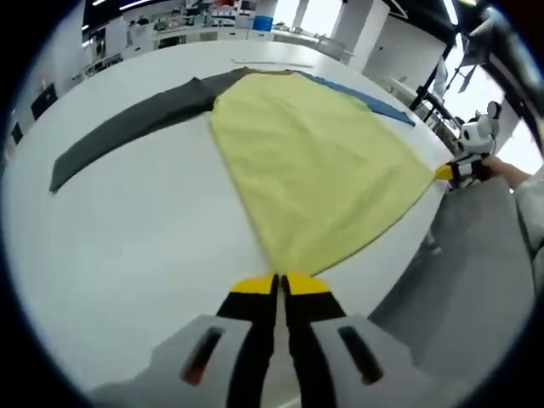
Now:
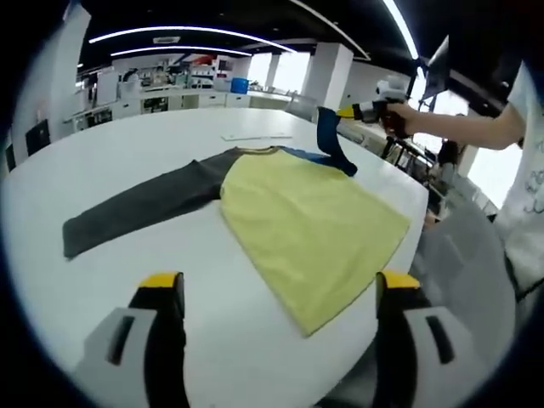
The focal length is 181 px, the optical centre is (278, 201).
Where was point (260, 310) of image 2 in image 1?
[229, 241]
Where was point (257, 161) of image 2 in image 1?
[266, 80]
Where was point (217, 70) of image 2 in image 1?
[239, 10]
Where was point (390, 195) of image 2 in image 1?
[415, 144]
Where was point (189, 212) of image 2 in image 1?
[175, 126]
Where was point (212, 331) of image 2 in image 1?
[166, 261]
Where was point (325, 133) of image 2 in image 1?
moved
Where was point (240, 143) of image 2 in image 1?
[252, 65]
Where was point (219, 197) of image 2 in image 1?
[212, 108]
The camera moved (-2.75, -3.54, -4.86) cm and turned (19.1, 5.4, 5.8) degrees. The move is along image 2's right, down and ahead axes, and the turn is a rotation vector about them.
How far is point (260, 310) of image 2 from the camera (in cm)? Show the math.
Match in image 1: (229, 241)
Lens distortion: too large to triangulate
Estimated depth ≈ 16.7 cm
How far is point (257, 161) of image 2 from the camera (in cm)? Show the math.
Match in image 1: (266, 80)
Lens distortion: too large to triangulate
Estimated depth ≈ 42.2 cm
